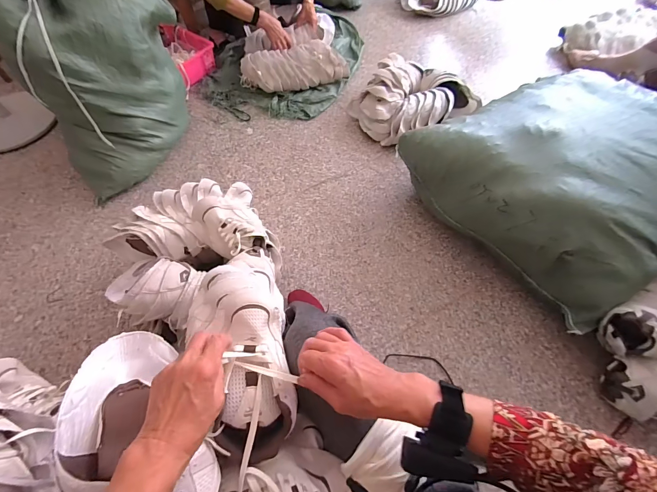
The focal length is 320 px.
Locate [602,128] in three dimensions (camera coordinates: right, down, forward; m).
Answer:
(0.781, -0.336, 0.936)

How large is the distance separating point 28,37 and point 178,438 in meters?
1.025

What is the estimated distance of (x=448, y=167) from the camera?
0.960 metres

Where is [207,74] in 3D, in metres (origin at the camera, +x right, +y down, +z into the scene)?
(-0.574, -0.806, 1.468)

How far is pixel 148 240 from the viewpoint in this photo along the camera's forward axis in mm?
761

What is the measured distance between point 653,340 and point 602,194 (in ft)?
1.201

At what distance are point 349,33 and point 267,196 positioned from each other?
3.783ft

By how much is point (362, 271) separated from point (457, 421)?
0.707 meters

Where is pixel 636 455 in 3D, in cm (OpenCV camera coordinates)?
(25.2, 17.2, 27.0)

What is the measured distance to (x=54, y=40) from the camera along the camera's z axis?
0.777 m

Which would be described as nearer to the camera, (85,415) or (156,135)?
(85,415)

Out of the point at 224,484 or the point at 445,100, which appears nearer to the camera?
the point at 224,484

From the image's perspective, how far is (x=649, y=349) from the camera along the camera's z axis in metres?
0.779

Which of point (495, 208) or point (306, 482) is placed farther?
point (495, 208)

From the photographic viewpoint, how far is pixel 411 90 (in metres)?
1.374

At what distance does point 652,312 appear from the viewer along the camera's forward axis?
2.522 ft

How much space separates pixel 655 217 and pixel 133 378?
122.1 cm

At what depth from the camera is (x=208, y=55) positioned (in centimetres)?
144.0

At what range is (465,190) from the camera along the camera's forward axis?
37.60 inches

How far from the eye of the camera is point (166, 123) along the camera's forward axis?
3.575 feet

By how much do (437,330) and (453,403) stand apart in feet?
2.097

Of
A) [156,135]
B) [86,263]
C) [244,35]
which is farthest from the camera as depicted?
[244,35]

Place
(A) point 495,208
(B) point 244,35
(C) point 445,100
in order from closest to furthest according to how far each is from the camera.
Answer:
1. (A) point 495,208
2. (C) point 445,100
3. (B) point 244,35
